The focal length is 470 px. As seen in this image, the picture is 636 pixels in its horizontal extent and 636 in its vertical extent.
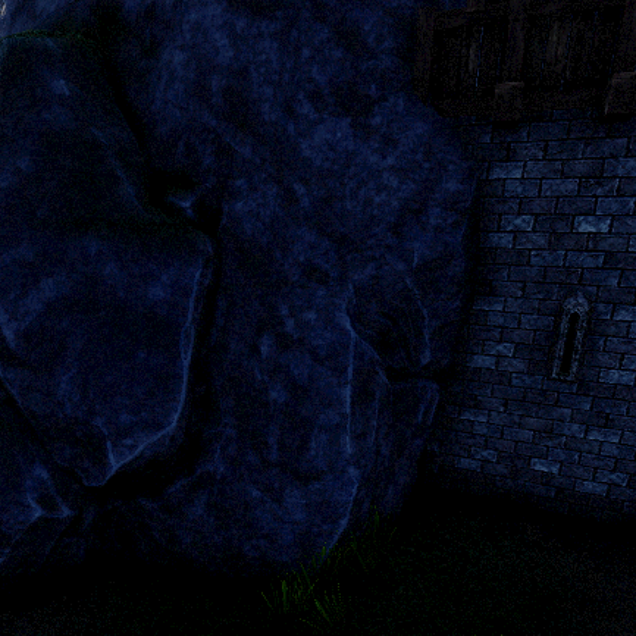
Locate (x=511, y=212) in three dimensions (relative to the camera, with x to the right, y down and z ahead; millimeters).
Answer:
(2201, -1160, 5629)

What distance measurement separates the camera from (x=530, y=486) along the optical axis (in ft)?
20.1

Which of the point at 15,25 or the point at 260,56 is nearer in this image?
the point at 260,56

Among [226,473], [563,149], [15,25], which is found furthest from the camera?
[15,25]

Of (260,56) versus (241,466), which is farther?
(260,56)

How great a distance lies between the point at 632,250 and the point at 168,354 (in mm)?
5088

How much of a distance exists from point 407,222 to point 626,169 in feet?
7.36

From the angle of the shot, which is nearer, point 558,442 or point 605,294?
point 605,294

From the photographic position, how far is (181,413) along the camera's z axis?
4.83m

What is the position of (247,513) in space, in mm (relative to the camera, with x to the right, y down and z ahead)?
(-784, 2173, 4940)

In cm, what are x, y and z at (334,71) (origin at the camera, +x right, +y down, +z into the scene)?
(17, -271, 566)

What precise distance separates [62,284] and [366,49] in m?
4.24

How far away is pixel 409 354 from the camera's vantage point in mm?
5866

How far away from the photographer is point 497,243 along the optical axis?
5.74 meters

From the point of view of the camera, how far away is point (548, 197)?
18.0 ft

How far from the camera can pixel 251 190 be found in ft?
18.2

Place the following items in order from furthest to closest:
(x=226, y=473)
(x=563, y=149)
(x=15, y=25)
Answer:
1. (x=15, y=25)
2. (x=563, y=149)
3. (x=226, y=473)

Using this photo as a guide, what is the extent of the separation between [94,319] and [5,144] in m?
2.22

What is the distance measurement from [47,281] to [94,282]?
47 centimetres

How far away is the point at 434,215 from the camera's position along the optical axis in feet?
18.1

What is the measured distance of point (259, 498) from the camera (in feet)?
16.3

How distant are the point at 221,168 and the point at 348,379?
2873mm

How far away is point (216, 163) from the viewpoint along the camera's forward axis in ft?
18.8
